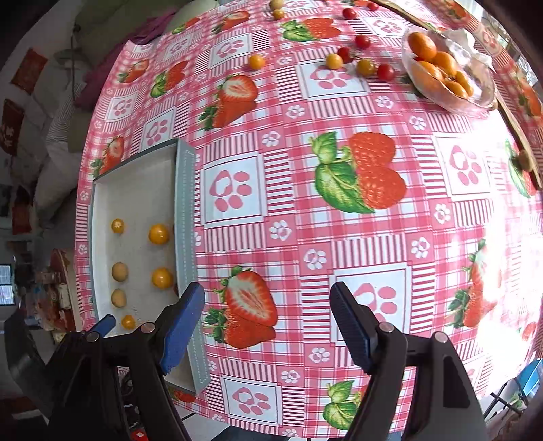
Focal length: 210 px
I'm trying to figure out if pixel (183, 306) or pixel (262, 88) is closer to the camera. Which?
pixel (183, 306)
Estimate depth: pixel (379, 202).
roughly 16.3 centimeters
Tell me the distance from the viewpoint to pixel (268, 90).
roughly 20.4 centimeters
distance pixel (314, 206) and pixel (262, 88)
roughly 15.7 centimeters
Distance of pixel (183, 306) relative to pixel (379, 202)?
roughly 16.8 centimeters
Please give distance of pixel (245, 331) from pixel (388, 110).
roughly 26.9 centimeters
